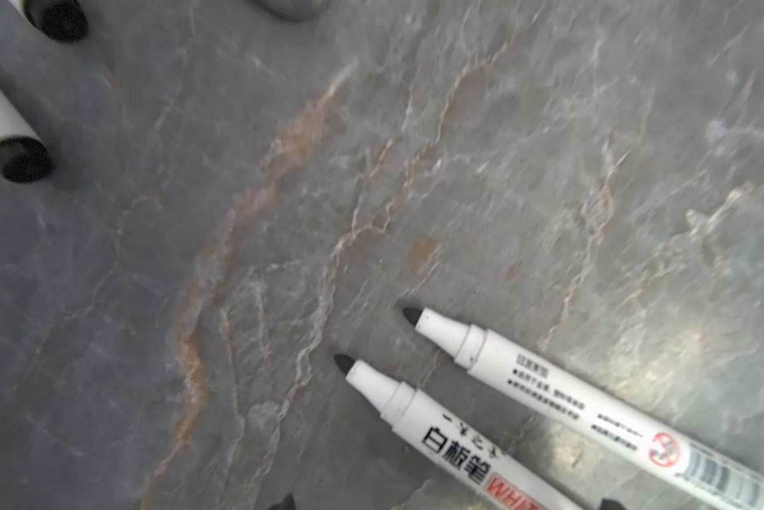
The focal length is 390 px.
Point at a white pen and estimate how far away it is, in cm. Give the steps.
Position in the image: (496, 360)
Edge pixels: (592, 438), (614, 397)
Span in pixels = sqrt((614 - 592)^2 + (438 - 397)^2) = 47 px
Physical span: about 1.2 cm
Depth = focal length * physical span / span in pixels = 390 * 1.2 / 47 = 10.0 cm
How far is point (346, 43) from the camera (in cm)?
11.6
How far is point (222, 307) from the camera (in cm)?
12.1
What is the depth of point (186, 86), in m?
0.118
